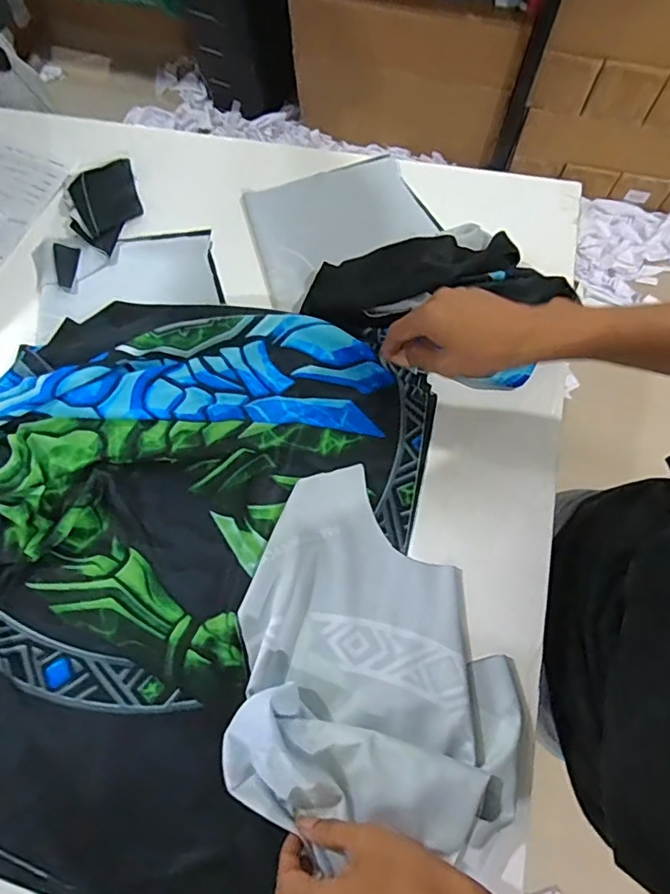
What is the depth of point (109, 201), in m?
0.621
